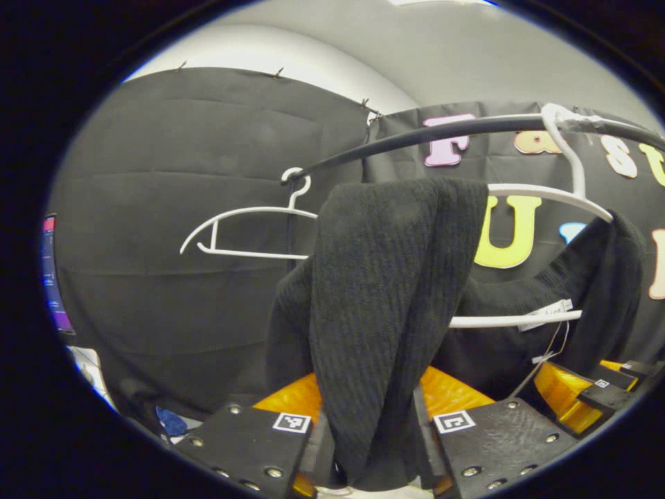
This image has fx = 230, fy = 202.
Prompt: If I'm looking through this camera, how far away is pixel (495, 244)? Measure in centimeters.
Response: 63.9 cm

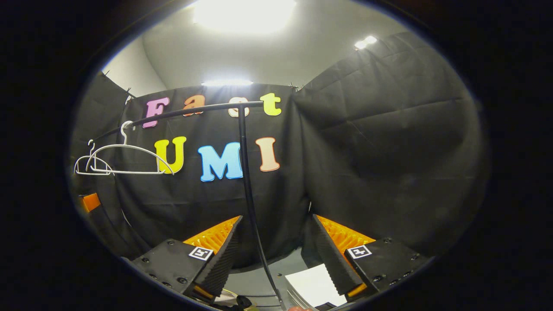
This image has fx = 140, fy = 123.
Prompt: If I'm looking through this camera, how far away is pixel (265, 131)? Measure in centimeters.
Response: 113.0 cm

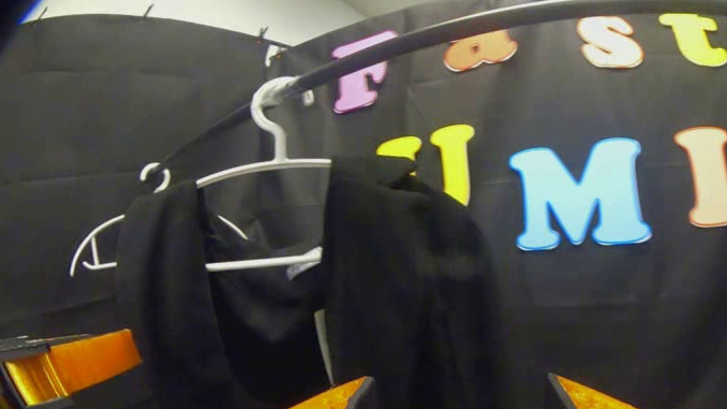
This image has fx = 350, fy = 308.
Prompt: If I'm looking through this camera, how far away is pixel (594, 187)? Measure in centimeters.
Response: 68.0 cm

